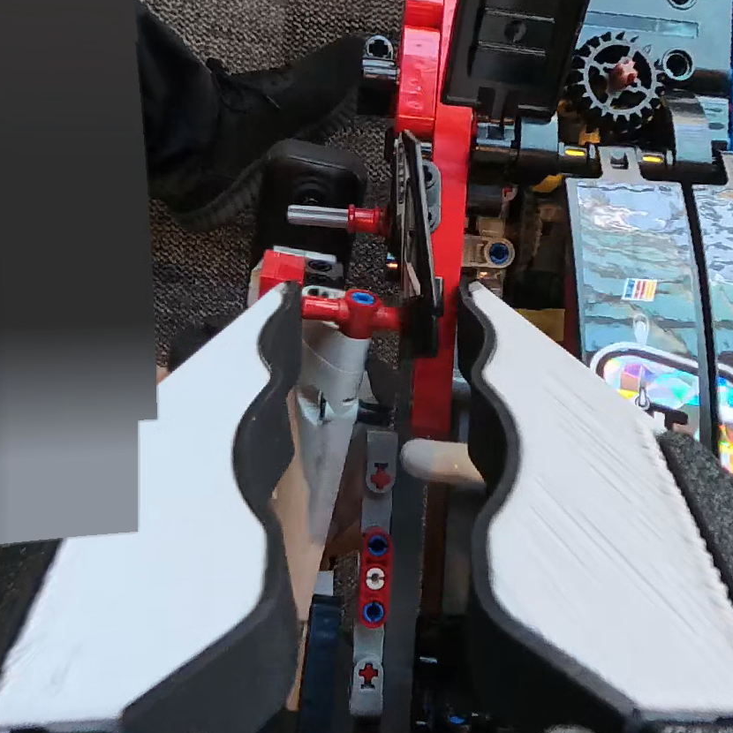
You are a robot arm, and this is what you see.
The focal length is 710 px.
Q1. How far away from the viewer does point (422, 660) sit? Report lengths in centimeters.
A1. Point (422, 660) sits about 17.6 cm away.

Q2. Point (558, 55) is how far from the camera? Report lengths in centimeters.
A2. Roughly 13.8 cm from the viewpoint.

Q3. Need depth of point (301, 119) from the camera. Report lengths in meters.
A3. Depth: 0.780 m.

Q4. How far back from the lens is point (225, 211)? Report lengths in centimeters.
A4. 80.6 cm from the camera.

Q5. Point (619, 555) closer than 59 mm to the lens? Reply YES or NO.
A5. NO

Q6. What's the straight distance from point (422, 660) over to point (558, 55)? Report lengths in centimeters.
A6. Approximately 14.1 cm.

